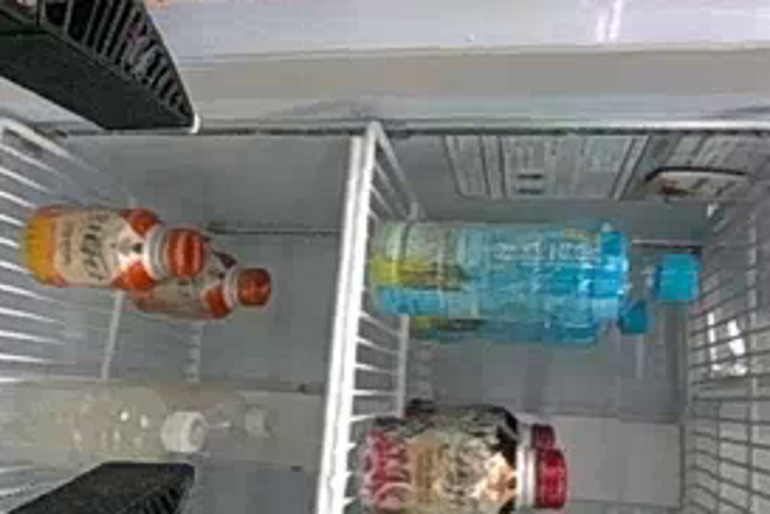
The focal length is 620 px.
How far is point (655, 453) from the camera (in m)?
0.636
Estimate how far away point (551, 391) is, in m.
0.680
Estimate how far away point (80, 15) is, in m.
0.124
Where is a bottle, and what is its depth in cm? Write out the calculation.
Position in the image: (100, 247)
Edges: (23, 244), (204, 252)
Size in pixels = √((204 − 23)² + (252 − 244)²) = 181 px
Actual size ≈ 13.2 cm
Distance from the camera = focal length × actual size ÷ size in pixels = 620 × 13.2 ÷ 181 = 45.2 cm
